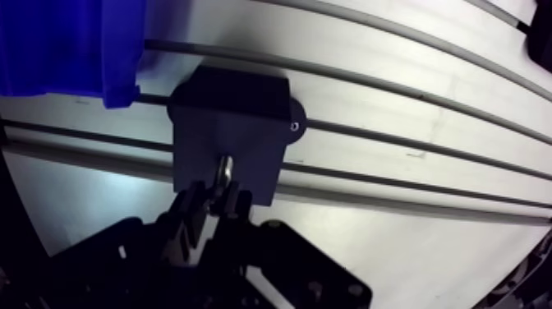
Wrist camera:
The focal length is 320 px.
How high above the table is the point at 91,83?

1 in

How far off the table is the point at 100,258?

7 in

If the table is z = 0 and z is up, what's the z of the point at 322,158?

0 in

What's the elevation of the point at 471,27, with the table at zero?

0 in

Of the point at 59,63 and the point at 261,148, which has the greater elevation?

the point at 261,148

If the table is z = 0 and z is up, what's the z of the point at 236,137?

3 in

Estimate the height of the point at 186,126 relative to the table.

3 in

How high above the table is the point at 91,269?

7 in

